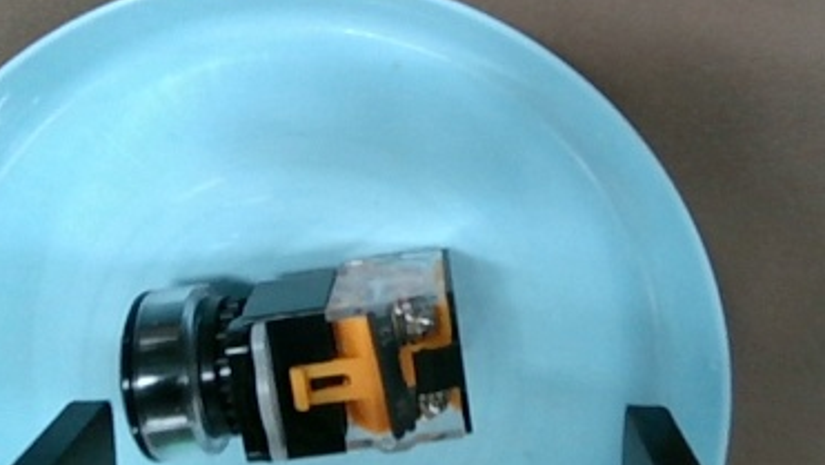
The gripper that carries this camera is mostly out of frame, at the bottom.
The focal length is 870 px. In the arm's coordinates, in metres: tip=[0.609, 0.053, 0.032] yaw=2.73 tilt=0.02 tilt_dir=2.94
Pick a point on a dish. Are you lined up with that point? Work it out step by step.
Dish: pixel (283, 107)
Where the gripper would land: (370, 443)
Offset right in the image ≈ -0.019 m
Offset up in the image ≈ 0.065 m
Image right, in the arm's axes = (cos(yaw), sin(yaw)) = (cos(2.73), sin(2.73)) = (-0.916, 0.400)
Image up, in the arm's axes = (-sin(yaw), cos(yaw)) = (-0.400, -0.916)
Move = offset right * image right + offset up * image up = -0.019 * (-0.916, 0.400) + 0.065 * (-0.400, -0.916) = (-0.009, -0.067) m
Target = tip + move = (0.609, 0.053) + (-0.009, -0.067) = (0.600, -0.014) m
Length of the move = sqrt((-0.009)^2 + (-0.067)^2) = 0.068 m
Lined up (within 0.02 m)? 0.068 >= 0.02, so no
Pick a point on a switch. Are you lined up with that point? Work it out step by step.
Switch: pixel (305, 374)
Where the gripper would land: (370, 443)
Offset right in the image ≈ -0.013 m
Offset up in the image ≈ 0.014 m
Image right, in the arm's axes = (cos(yaw), sin(yaw)) = (cos(2.73), sin(2.73)) = (-0.916, 0.400)
Image up, in the arm's axes = (-sin(yaw), cos(yaw)) = (-0.400, -0.916)
Move = offset right * image right + offset up * image up = -0.013 * (-0.916, 0.400) + 0.014 * (-0.400, -0.916) = (0.006, -0.018) m
Target = tip + move = (0.609, 0.053) + (0.006, -0.018) = (0.615, 0.035) m
Length of the move = sqrt(0.006^2 + (-0.018)^2) = 0.019 m
Lined up (within 0.02 m)? 0.019 < 0.02, so yes
